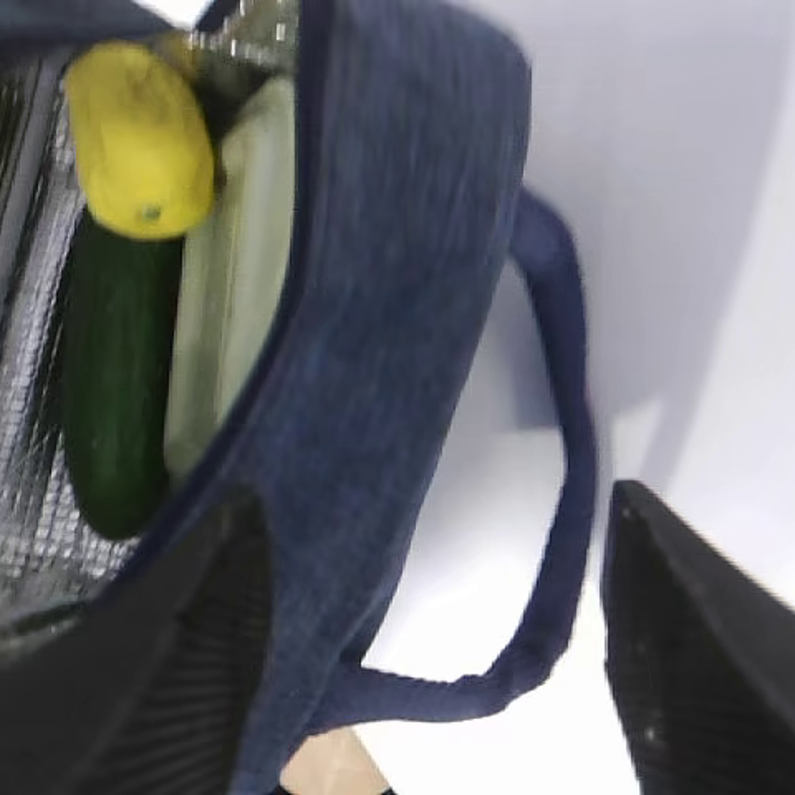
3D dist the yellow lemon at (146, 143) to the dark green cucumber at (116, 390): 10 cm
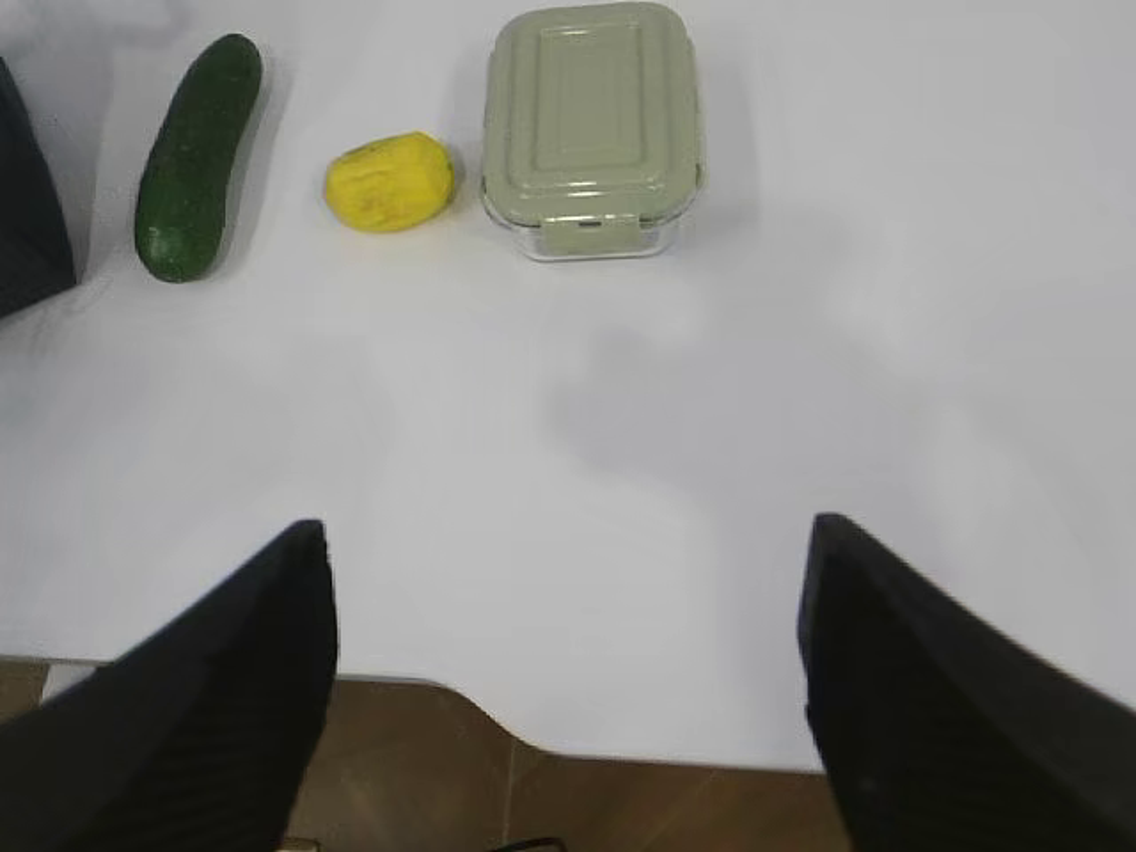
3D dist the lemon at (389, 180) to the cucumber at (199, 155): 11 cm
